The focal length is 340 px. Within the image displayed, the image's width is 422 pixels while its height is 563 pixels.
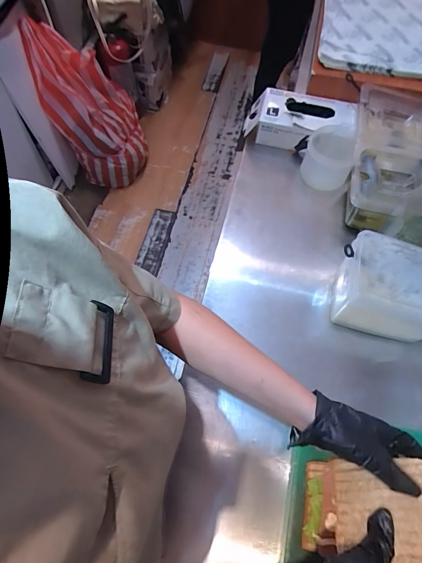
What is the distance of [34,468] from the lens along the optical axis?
7.24 inches

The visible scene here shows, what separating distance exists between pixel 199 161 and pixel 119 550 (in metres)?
1.777

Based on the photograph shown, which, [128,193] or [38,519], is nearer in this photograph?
[38,519]

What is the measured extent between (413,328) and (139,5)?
1.669 meters

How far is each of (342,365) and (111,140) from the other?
138.1cm

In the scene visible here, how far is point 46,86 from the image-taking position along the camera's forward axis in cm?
141.4

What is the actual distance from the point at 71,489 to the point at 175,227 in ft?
4.955

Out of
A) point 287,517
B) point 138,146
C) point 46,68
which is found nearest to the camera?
point 287,517

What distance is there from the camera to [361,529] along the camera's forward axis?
0.329 metres

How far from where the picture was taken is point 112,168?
1.627 metres

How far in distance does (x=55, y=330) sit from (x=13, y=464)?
0.259 ft

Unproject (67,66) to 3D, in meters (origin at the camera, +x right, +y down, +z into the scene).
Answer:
(-0.587, -0.881, 1.396)

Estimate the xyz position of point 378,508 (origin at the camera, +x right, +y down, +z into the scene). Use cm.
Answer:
(16.7, 22.6, 33.9)

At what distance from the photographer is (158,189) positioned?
173.4cm

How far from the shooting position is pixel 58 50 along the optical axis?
135.8cm

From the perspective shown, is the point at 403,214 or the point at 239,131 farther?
the point at 239,131

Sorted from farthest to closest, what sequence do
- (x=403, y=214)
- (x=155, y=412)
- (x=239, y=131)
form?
(x=239, y=131), (x=403, y=214), (x=155, y=412)

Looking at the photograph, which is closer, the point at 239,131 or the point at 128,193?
the point at 128,193

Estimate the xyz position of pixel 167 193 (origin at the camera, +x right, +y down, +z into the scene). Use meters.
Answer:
(-0.221, -0.447, 1.719)

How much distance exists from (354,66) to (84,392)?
0.810 meters

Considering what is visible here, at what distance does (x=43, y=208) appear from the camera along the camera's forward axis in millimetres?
231

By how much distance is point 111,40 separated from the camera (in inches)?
60.75

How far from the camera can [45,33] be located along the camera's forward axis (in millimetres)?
1316
